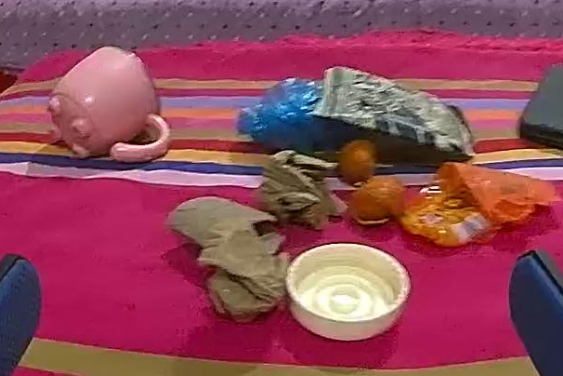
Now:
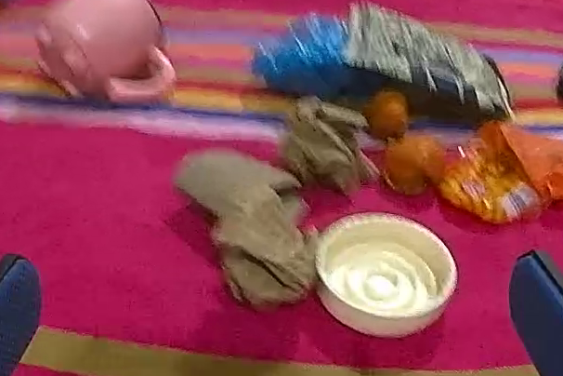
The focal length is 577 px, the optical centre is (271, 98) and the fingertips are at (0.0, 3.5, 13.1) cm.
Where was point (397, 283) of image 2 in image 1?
[358, 298]
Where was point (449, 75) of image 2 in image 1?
[411, 124]
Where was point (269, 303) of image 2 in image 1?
[246, 314]
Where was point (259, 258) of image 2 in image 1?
[236, 275]
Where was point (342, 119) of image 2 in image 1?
[314, 166]
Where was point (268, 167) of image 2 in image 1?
[248, 209]
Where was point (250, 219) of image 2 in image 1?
[227, 244]
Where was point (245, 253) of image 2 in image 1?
[224, 272]
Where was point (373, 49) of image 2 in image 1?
[342, 105]
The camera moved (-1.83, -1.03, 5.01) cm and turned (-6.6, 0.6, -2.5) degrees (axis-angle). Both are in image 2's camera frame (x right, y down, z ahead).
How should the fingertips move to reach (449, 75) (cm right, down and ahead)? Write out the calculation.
In image 1: (411, 124)
Lens distortion: too large to triangulate
Depth by eye ≈ 35.5 cm
Right of the camera ≈ 11.3 cm
Down from the camera ≈ -1.4 cm
Offset = (right, down, depth) - fingertips = (11.3, -1.4, 35.5) - (0.0, 3.5, 13.1) = (11.3, -4.9, 22.4) cm
Between the fingers? no
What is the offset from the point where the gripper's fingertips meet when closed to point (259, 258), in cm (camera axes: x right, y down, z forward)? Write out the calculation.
In image 1: (236, 275)
Lens distortion: small
Corrected for the turn = (236, 275) rotated by (6.6, -0.6, 2.5) degrees = (225, 203)
Shift in y = 203 - 258 = -55 px
Pixels from centre = 203 - 98 = 105 px
Depth = (focal length * move down - pixels from centre * move ahead) / shift = (577 * (-1.03) - 105 * 5.01) / (-55) = (-594.31 - 526.05) / (-55) = -1120.36 / (-55) = 20.4 cm
Right of the camera = (x - centre x) * depth / focal length = (259 - 271) * 20.4 / 577 = -0.4 cm
Down from the camera = (y - centre y) * depth / focal length = (258 - 98) * 20.4 / 577 = 5.7 cm
Offset = (right, down, depth) - fingertips = (-0.4, 5.7, 20.4) - (0.0, 3.5, 13.1) = (-0.4, 2.2, 7.3) cm
Between the fingers? no
